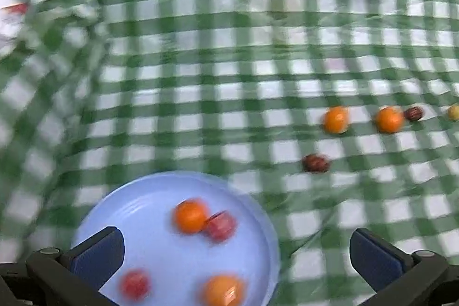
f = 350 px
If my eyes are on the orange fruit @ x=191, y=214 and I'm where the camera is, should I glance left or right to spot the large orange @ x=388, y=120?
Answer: right
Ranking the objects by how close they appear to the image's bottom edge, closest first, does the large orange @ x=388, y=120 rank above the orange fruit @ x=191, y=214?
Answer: no
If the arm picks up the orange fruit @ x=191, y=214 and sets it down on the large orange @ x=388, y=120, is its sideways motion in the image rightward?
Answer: yes
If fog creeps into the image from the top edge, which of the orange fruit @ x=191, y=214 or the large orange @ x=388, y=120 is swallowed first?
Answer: the large orange
